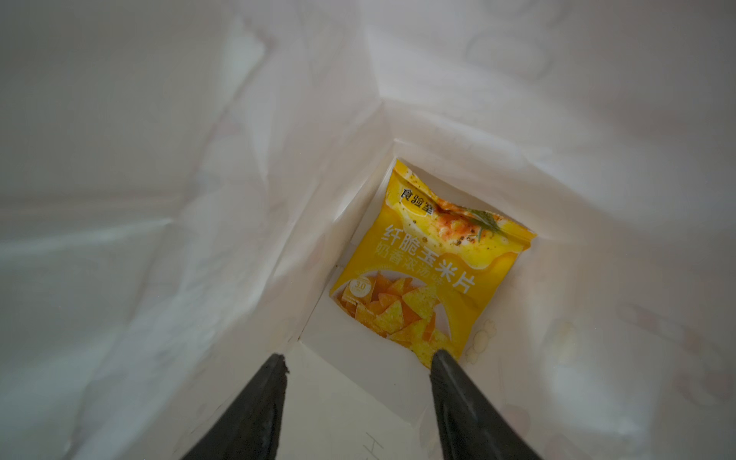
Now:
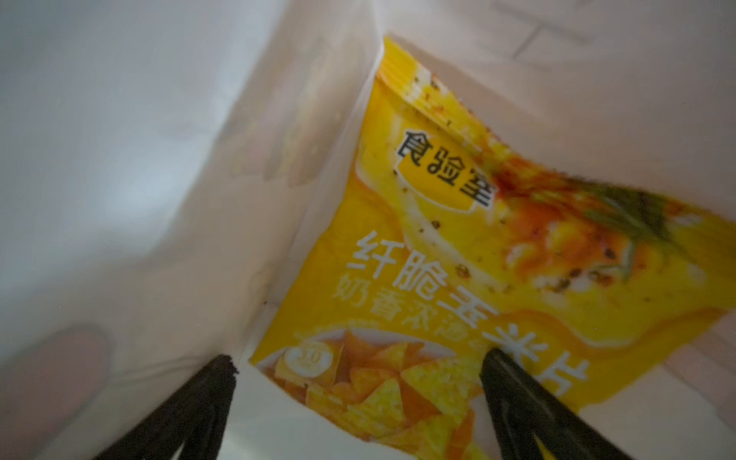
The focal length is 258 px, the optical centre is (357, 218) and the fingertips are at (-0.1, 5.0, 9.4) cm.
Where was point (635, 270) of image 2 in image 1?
[482, 237]
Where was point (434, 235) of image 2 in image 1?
[414, 226]
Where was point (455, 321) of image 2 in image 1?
[424, 266]
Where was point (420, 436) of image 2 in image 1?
[411, 332]
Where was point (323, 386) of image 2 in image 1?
[365, 304]
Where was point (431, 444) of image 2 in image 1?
[416, 334]
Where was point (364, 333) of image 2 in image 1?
[385, 273]
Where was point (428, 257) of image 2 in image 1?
[412, 236]
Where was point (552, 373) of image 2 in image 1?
[461, 281]
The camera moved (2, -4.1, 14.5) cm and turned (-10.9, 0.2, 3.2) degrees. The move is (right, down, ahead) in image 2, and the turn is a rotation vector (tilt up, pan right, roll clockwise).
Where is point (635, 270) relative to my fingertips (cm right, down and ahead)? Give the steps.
Same point in image 1: (482, 237)
Lens distortion: small
Without the rotation = (482, 237) rotated by (10.9, -0.2, -3.2) degrees = (481, 181)
Disparity in x = 481 - 635 = -154 px
Pixels from centre = 481 - 357 = 124 px
Depth = (focal length * move right - pixels from centre * move ahead) / disparity = (258 * 2 - 124 * 14.5) / (-154) = (516 - 1798) / (-154) = -1282 / (-154) = 8.3 cm
Right of the camera = (x - centre x) * depth / focal length = (635 - 357) * 8.3 / 258 = 8.9 cm
Down from the camera = (y - centre y) * depth / focal length = (270 - 218) * 8.3 / 258 = 1.7 cm
From the fingertips = (right, down, depth) - fingertips = (8.9, 1.7, 8.3) - (-0.1, 5.0, 9.4) = (9.0, -3.3, -1.1) cm
Would closing now pinch that exact spot? no
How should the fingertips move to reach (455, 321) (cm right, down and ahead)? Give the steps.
Same point in image 1: (424, 266)
Lens distortion: small
Without the rotation = (424, 266) rotated by (10.9, -0.2, -3.2) degrees = (423, 213)
Disparity in y = 213 - 321 = -108 px
Pixels from centre = 213 - 218 = -5 px
Depth = (focal length * move down - pixels from centre * move ahead) / disparity = (258 * (-4.1) - (-5) * 14.5) / (-108) = (-1057.8 - (-72.5)) / (-108) = -985.3 / (-108) = 9.1 cm
Right of the camera ≈ 3.5 cm
Down from the camera ≈ 3.4 cm
From the fingertips = (right, down, depth) - fingertips = (3.5, 3.4, 9.1) - (-0.1, 5.0, 9.4) = (3.6, -1.6, -0.3) cm
Would closing now pinch that exact spot? maybe
